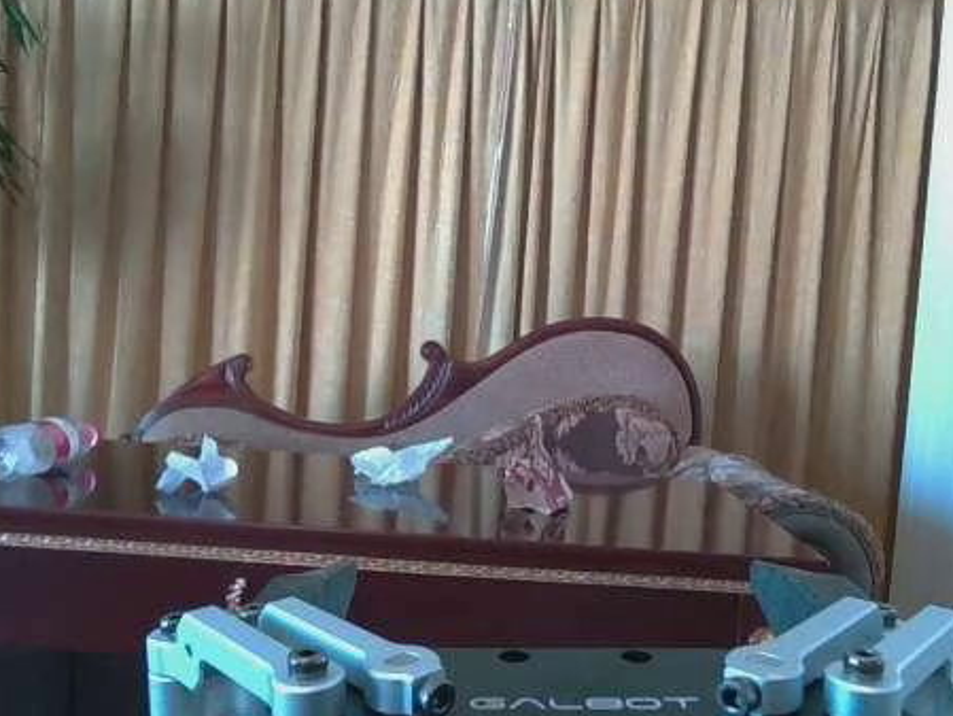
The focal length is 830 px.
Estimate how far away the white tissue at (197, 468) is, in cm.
90.9
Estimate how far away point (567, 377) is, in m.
2.405
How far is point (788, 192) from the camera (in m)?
3.050
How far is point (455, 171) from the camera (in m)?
2.924
